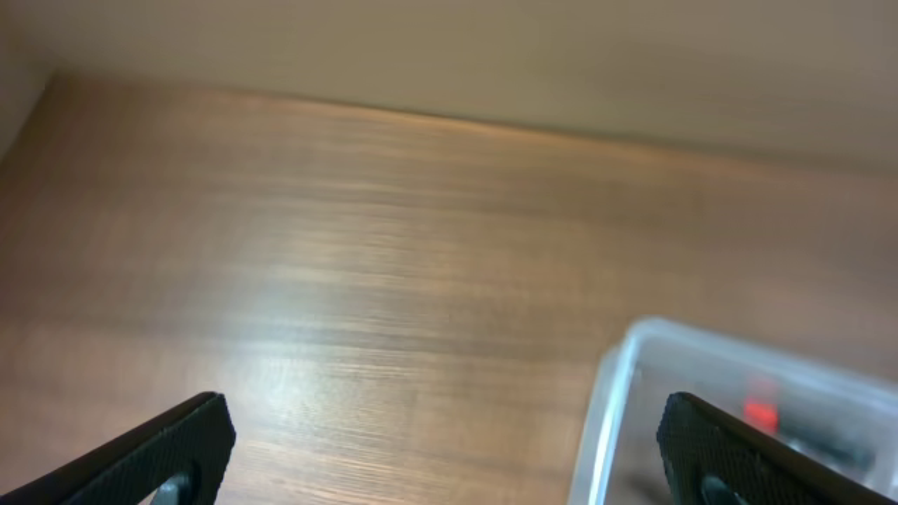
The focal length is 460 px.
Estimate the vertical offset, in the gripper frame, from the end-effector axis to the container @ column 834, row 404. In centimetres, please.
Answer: Move the gripper 20.7 centimetres down.
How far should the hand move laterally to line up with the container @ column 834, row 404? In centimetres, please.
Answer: Probably 32.1 centimetres to the right.
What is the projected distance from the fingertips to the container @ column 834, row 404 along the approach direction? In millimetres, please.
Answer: 214 millimetres in the pointing direction.
